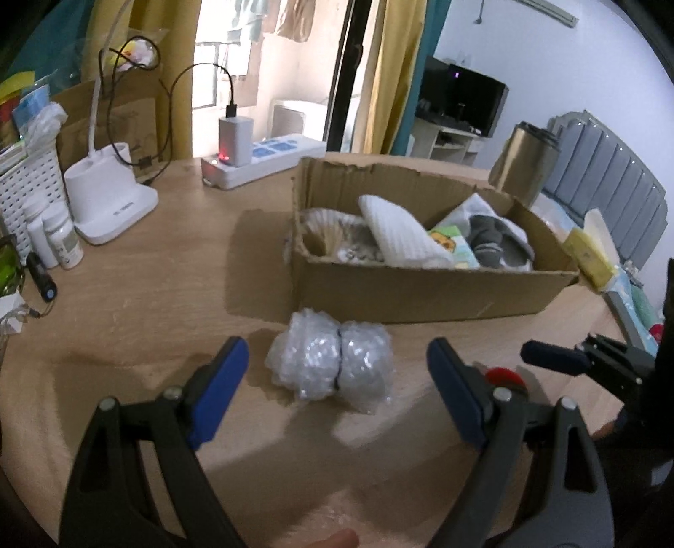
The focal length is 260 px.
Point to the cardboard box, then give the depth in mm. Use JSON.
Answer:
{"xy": [421, 291], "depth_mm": 146}

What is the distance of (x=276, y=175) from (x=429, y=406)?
31.8 cm

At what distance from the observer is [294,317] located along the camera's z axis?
0.431 feet

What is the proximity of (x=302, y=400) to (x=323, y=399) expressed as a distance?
0.48 inches

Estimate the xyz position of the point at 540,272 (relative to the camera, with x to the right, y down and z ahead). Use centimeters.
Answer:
(14.8, 0.0, 14.3)

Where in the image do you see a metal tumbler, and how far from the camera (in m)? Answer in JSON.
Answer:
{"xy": [527, 160], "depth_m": 0.280}

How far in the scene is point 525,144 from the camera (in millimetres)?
269

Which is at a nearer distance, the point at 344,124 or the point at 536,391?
the point at 536,391

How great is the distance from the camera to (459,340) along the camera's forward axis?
0.180m

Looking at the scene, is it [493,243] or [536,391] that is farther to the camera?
[493,243]

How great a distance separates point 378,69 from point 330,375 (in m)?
0.972

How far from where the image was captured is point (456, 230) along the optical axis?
7.98 inches

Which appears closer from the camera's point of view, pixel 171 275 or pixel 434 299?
pixel 434 299

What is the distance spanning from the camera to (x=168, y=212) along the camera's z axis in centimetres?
23.5

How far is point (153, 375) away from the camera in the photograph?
121 millimetres

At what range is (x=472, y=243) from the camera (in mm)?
209

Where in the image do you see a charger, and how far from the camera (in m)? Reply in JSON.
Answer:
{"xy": [236, 139], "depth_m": 0.249}

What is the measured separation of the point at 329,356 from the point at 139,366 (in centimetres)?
12.4

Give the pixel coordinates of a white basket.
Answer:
(25,186)

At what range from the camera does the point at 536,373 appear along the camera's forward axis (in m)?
0.162

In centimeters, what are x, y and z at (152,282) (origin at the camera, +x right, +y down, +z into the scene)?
(-14.7, 0.8, 17.0)
